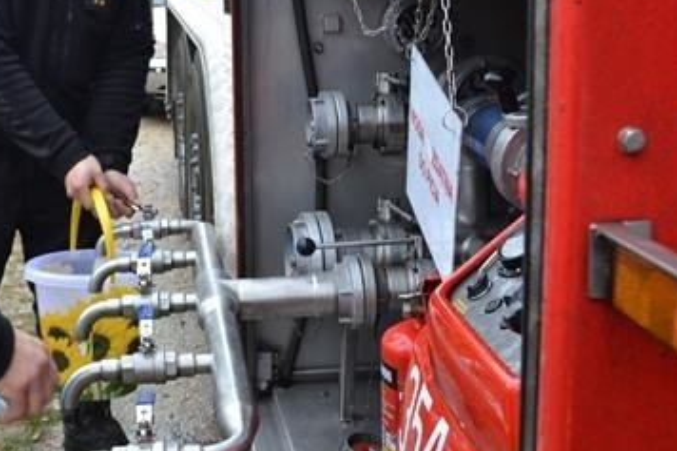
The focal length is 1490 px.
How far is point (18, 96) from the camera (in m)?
3.077
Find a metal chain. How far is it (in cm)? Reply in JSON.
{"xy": [447, 23], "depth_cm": 247.2}
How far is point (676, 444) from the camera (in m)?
1.571
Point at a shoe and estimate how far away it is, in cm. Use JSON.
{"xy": [96, 434], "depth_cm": 323.2}
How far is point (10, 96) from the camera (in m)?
3.077
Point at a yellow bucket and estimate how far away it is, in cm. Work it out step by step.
Pixel: (75, 299)
Edge pixels: (75, 206), (97, 398)
Size in pixels = sqrt((97 - 75)**2 + (398 - 206)**2) = 193 px
Real size ~ 36.9 cm
Distance = focal length * real size / size in pixels = 1490 * 36.9 / 193 = 284.9 cm
